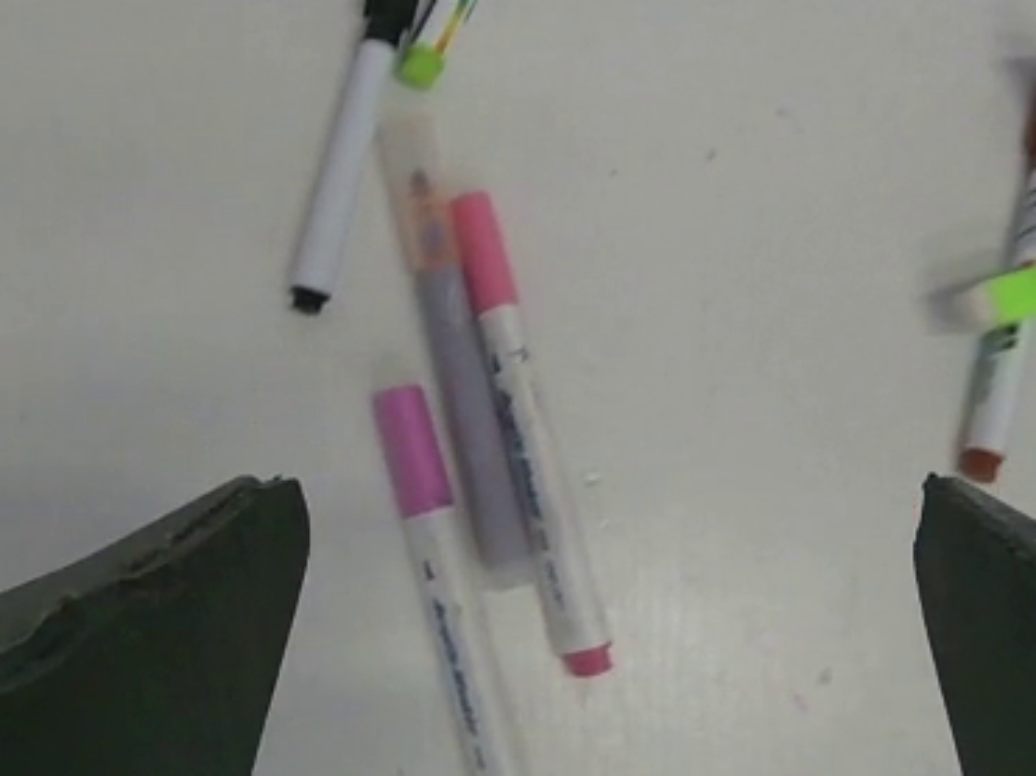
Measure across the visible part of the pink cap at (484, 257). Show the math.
Physical size: about 2.8 cm
Endpoints: (469, 197), (496, 305)
Size in the image = sqrt((496 - 469)^2 + (305 - 197)^2) = 111 px
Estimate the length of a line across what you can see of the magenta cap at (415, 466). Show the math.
Physical size: about 3.0 cm
Endpoints: (395, 390), (428, 511)
Size in the image = sqrt((428 - 395)^2 + (511 - 390)^2) = 125 px
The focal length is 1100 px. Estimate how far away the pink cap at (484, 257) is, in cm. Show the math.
Depth = focal length * physical size / size in the image = 1100 * 2.8 / 111 = 27.7 cm
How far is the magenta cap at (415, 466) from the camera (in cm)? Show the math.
Depth = focal length * physical size / size in the image = 1100 * 3.0 / 125 = 26.4 cm
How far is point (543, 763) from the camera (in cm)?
26.3
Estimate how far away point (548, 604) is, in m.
0.266
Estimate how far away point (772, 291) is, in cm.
30.3
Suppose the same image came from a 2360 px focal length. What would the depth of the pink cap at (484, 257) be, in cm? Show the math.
Depth = focal length * physical size / size in the image = 2360 * 2.8 / 111 = 59.5 cm
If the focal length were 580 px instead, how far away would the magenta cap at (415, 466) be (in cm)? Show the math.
Depth = focal length * physical size / size in the image = 580 * 3.0 / 125 = 13.9 cm
